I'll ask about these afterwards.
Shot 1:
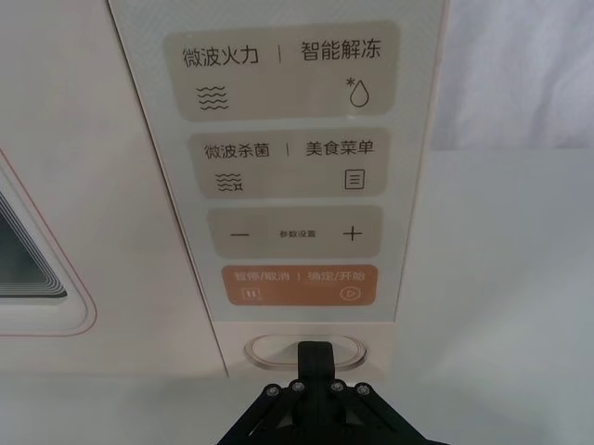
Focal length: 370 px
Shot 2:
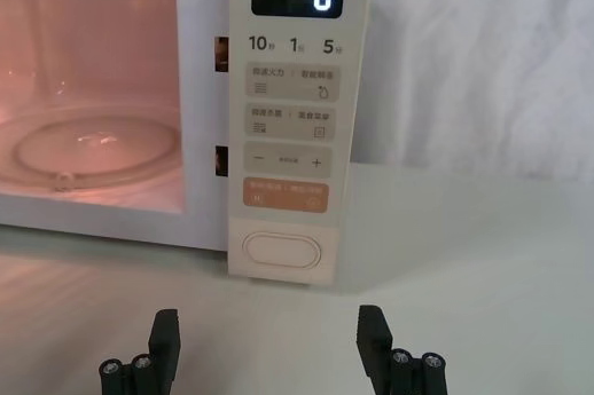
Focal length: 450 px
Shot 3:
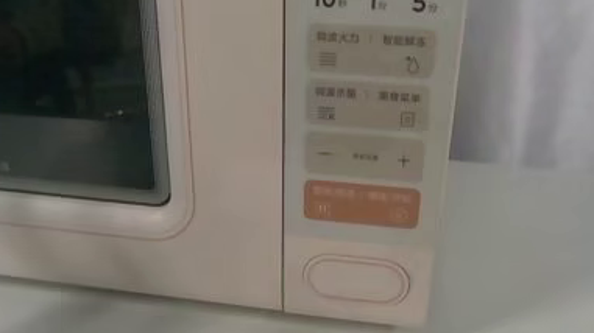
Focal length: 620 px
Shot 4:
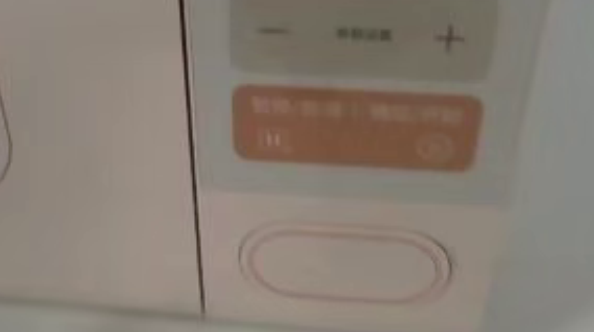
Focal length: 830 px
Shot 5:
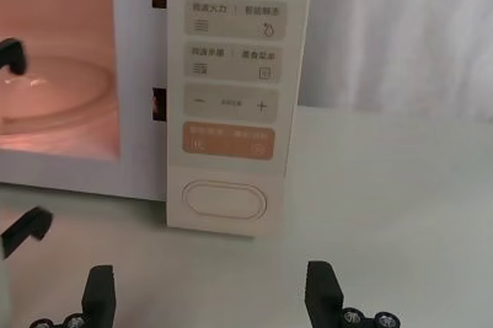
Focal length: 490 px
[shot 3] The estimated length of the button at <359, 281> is 5.7cm.
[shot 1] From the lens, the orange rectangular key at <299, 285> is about 14.1cm away.
